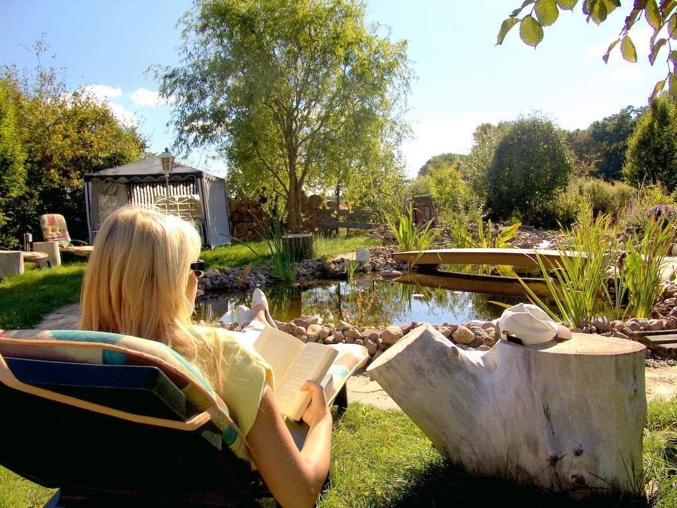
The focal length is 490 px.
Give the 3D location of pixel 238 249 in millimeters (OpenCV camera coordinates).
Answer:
(-2114, -105, 10406)

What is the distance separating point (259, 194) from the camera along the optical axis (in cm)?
1138

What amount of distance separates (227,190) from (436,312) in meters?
8.22

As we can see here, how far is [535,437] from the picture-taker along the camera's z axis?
4.90 feet

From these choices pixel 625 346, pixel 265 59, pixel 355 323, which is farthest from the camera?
pixel 265 59

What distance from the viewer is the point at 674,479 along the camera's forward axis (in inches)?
59.0

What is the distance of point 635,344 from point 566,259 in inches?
86.6

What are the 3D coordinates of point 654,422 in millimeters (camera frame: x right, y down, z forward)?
(1309, 696, 2027)

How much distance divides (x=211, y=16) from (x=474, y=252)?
7.19 m

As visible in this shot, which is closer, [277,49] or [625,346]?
[625,346]

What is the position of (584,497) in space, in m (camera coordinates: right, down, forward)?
(0.74, 0.73, 1.47)

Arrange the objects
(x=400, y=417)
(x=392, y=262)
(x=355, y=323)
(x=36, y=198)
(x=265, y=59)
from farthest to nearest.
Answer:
(x=36, y=198), (x=265, y=59), (x=392, y=262), (x=355, y=323), (x=400, y=417)

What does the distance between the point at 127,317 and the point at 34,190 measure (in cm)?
1204

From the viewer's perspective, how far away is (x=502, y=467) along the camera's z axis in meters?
1.57

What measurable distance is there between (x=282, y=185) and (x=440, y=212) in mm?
4380

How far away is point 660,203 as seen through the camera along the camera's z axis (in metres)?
9.02

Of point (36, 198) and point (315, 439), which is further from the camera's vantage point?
point (36, 198)

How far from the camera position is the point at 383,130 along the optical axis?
1038 cm

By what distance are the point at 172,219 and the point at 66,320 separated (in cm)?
410

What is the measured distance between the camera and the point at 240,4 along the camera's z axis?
9438 millimetres

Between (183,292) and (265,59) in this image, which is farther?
(265,59)

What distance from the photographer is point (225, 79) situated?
9.64 meters

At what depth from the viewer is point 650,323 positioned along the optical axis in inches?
131
